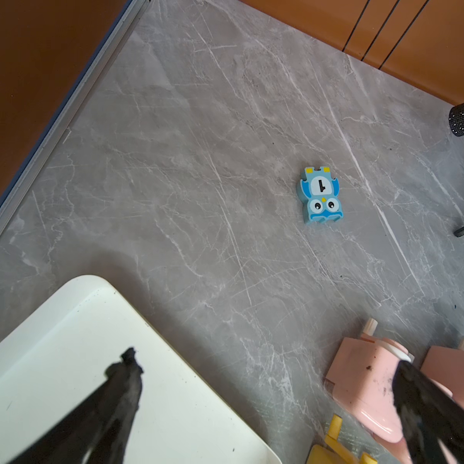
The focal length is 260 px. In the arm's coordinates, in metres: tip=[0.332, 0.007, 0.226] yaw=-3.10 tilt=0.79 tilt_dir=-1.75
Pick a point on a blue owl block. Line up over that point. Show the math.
Blue owl block: pixel (317, 189)
Going straight down, the gripper lands at: (230, 332)
Offset right in the image ≈ 0.105 m
Offset up in the image ≈ 0.165 m
Image right, in the arm's axes = (cos(yaw), sin(yaw)) = (cos(-3.10), sin(-3.10)) = (-0.999, -0.042)
Image up, in the arm's axes = (-sin(yaw), cos(yaw)) = (0.042, -0.999)
Move = offset right * image right + offset up * image up = 0.105 * (-0.999, -0.042) + 0.165 * (0.042, -0.999) = (-0.098, -0.169) m
New position = tip + move = (0.332, 0.007) + (-0.098, -0.169) = (0.234, -0.162) m
Length of the move = sqrt((-0.098)^2 + (-0.169)^2) = 0.195 m
Lined up before moving (within 0.02 m)? 0.195 >= 0.02, so no
